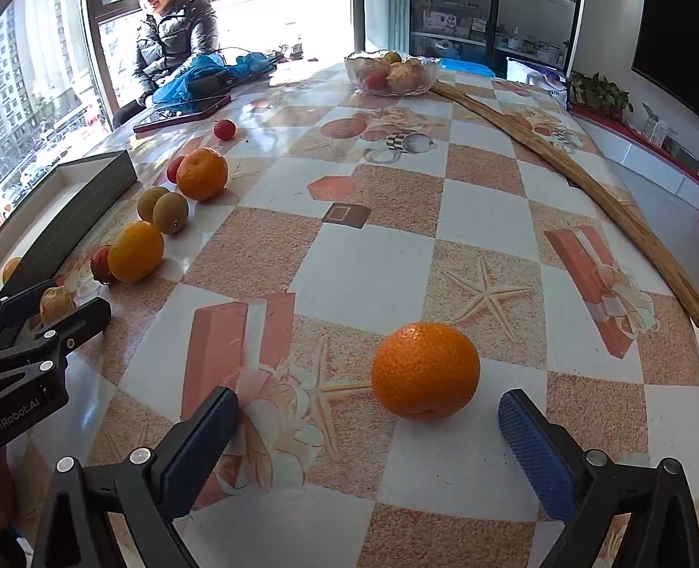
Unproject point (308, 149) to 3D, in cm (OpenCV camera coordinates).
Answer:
(-3.4, -11.0, 23.6)

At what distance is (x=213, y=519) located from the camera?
0.08 meters

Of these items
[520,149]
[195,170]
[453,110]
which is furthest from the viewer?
[453,110]

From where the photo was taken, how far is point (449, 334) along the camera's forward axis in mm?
94

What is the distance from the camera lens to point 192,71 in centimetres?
37.6

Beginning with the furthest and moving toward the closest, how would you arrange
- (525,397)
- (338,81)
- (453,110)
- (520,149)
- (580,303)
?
(338,81) > (453,110) > (520,149) > (580,303) > (525,397)

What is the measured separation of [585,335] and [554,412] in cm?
4.7

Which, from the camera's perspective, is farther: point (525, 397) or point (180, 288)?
point (180, 288)

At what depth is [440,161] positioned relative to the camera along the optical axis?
218 mm

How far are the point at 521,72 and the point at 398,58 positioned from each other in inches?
51.84

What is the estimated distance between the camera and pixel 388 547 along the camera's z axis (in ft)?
0.24

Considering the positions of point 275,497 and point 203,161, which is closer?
point 275,497

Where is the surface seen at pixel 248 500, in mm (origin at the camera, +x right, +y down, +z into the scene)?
(-37, 76, 87)

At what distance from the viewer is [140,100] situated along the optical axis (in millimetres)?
1028

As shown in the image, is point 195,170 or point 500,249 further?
point 195,170

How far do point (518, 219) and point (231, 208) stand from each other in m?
0.18

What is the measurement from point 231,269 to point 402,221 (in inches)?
3.83

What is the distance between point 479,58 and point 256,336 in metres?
1.89

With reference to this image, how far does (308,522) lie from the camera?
8.2 centimetres

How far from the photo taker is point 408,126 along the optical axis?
0.26 meters

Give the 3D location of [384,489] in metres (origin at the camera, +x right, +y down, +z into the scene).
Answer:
(0.011, 0.070, 0.089)

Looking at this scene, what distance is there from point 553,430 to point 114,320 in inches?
8.14

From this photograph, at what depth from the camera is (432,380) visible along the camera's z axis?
0.09 metres
